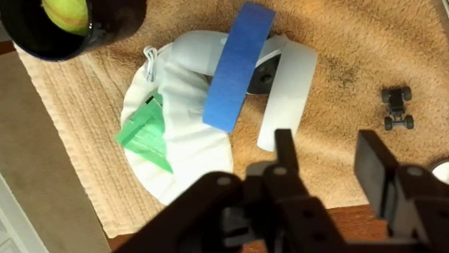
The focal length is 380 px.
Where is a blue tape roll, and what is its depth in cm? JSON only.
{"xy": [249, 31], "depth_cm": 29.7}
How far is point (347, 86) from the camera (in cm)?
36.6
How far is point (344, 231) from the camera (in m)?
0.432
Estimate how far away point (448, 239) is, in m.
0.088
